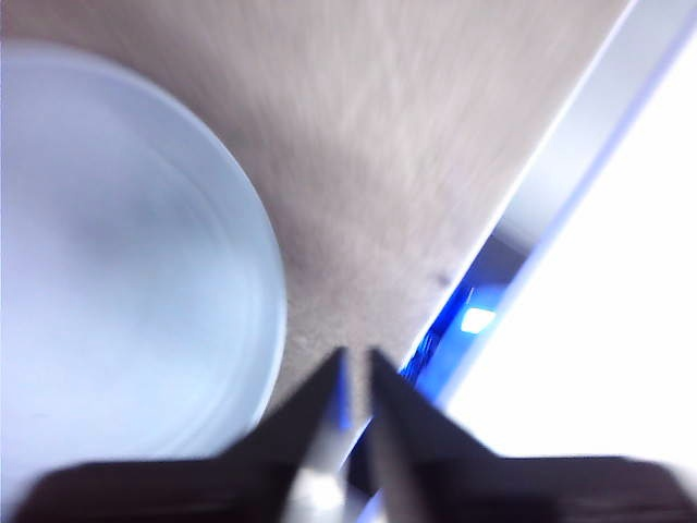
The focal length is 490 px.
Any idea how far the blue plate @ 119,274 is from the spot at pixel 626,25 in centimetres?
26.7 cm
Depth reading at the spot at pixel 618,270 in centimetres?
23.5 cm
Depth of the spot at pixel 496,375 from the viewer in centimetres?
23.9 cm
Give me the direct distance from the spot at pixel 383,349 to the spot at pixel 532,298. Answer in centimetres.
7.5 cm
